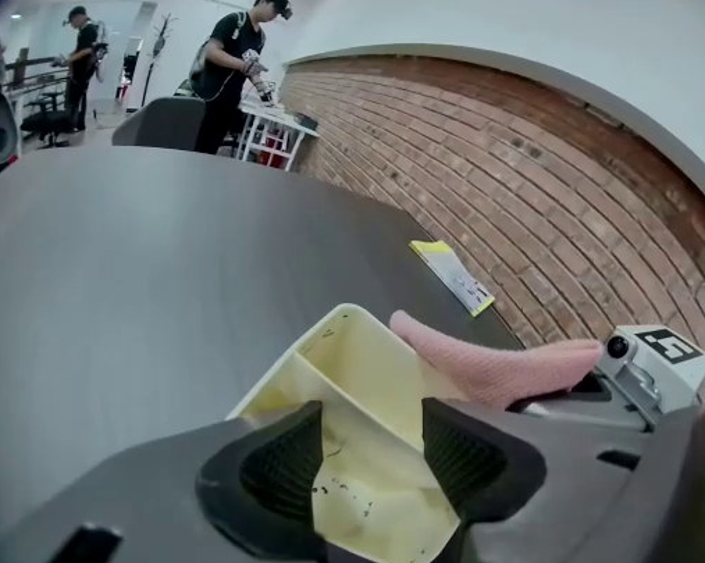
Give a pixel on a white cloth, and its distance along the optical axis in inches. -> can't see any white cloth
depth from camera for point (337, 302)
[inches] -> 11.3
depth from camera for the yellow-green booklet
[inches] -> 21.7
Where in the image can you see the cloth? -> (497, 364)
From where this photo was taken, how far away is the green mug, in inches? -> green mug not found
